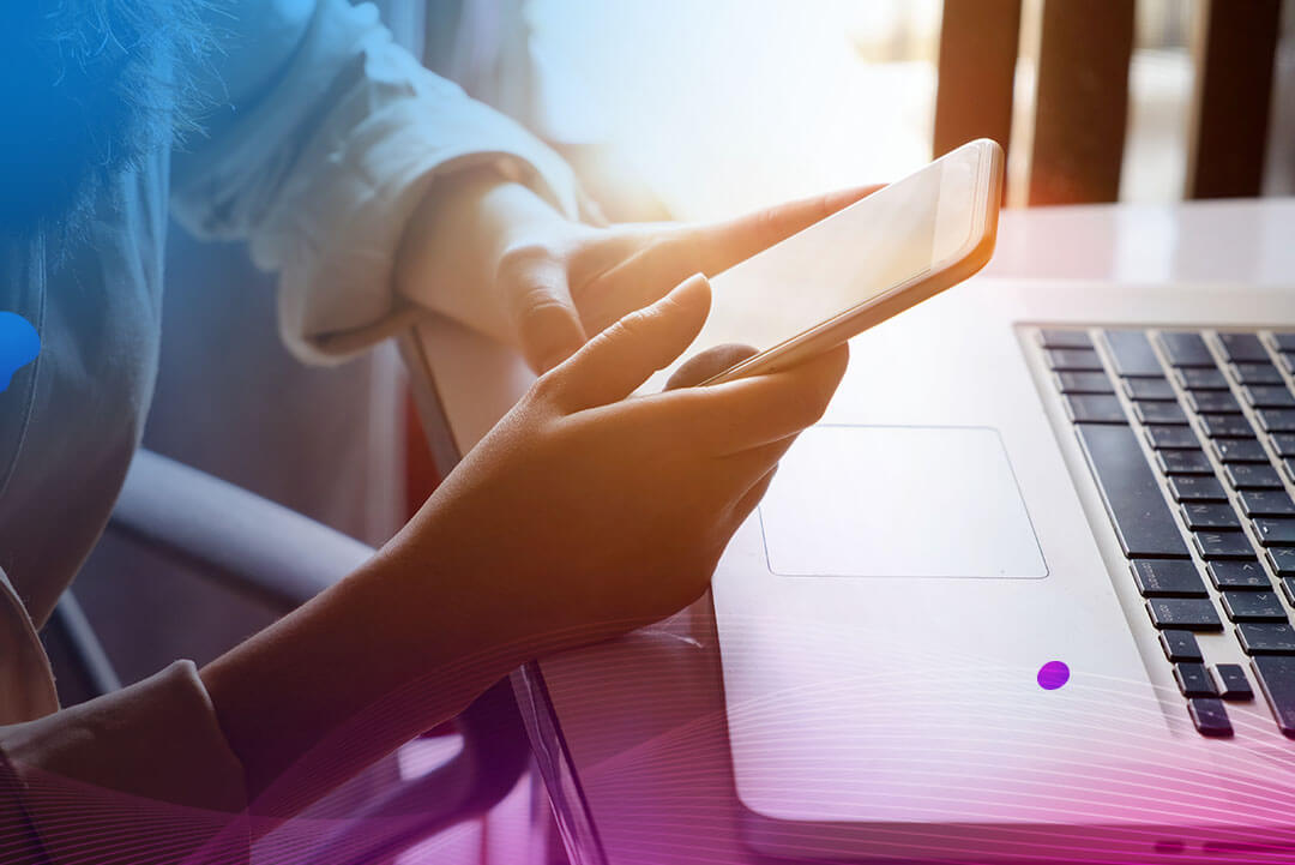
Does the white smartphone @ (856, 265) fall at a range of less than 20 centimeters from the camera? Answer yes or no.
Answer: no
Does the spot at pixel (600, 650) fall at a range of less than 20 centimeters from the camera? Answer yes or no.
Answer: no
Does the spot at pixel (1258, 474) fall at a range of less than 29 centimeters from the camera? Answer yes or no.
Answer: no
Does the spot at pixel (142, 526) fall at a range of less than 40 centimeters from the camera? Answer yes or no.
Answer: no
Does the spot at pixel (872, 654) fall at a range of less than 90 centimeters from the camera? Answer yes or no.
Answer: yes
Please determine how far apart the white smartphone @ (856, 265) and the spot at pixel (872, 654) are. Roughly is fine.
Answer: About 11 centimeters.
